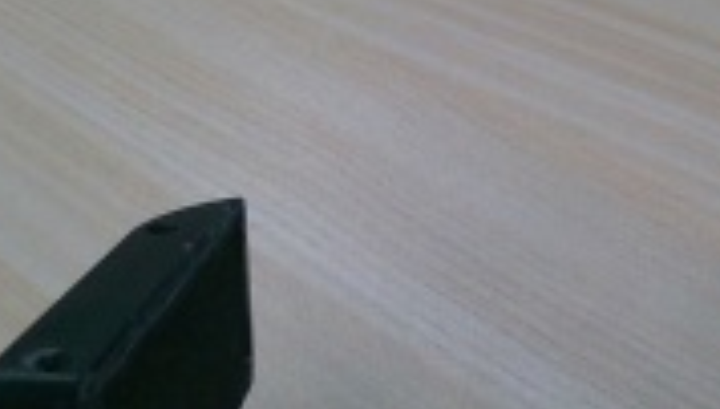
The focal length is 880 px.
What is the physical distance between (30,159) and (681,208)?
0.405 feet

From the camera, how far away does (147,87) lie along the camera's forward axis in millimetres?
186

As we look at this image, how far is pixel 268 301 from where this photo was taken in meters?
0.151

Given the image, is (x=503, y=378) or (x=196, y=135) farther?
(x=196, y=135)

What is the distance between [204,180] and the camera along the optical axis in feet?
0.554

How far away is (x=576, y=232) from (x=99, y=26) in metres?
0.116

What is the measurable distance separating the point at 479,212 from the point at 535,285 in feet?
0.060

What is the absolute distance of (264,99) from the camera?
18.0 cm

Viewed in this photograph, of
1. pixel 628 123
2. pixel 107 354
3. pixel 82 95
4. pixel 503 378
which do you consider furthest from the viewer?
pixel 82 95

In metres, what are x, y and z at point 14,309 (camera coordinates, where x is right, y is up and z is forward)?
(-0.058, -0.018, 0.157)

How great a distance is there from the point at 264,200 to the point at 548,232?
0.052 metres

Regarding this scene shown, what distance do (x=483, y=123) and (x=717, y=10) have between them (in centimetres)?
5.9

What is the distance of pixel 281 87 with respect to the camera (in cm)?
18.1

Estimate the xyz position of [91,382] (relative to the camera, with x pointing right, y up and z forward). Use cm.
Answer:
(-1.9, -1.3, 6.7)

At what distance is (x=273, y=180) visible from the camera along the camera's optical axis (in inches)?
6.56

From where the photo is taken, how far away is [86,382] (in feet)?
0.218

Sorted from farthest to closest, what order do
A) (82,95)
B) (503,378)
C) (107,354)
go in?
(82,95) → (503,378) → (107,354)

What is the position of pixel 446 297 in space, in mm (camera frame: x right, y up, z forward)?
(15, -15, 146)

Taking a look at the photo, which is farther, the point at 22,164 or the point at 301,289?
the point at 22,164

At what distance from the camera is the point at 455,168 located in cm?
16.2

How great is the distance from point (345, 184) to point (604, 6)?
0.231ft

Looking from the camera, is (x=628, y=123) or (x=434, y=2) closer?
(x=628, y=123)

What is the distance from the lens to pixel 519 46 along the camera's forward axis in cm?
17.9
